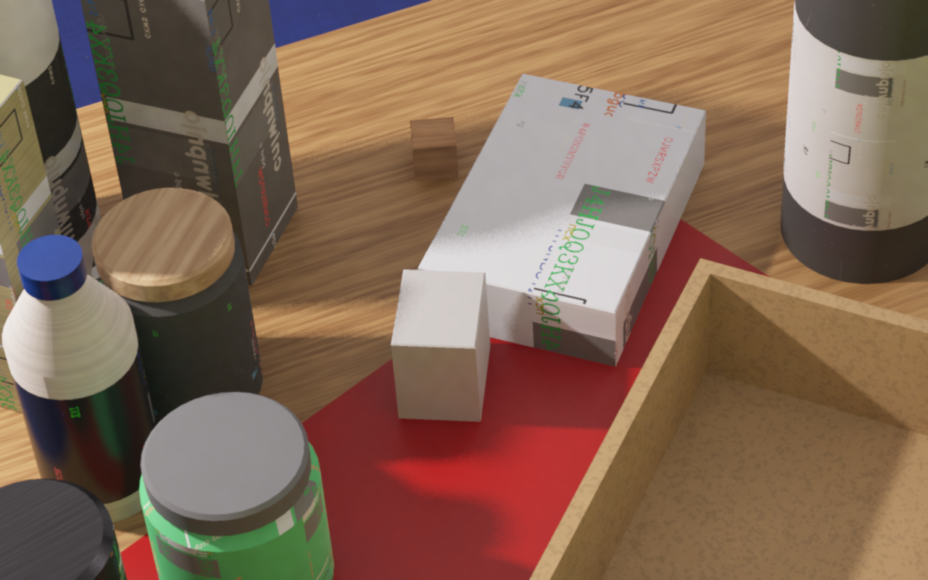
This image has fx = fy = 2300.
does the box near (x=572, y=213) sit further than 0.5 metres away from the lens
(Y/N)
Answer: Y.
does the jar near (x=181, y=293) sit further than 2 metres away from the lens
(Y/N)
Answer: N.
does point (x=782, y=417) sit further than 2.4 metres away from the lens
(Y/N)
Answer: N.
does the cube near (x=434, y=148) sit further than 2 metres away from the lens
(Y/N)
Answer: N.
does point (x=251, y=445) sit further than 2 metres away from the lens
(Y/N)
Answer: N.
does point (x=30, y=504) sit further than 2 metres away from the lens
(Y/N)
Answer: N.
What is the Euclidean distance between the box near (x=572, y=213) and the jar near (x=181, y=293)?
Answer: 0.229 metres.
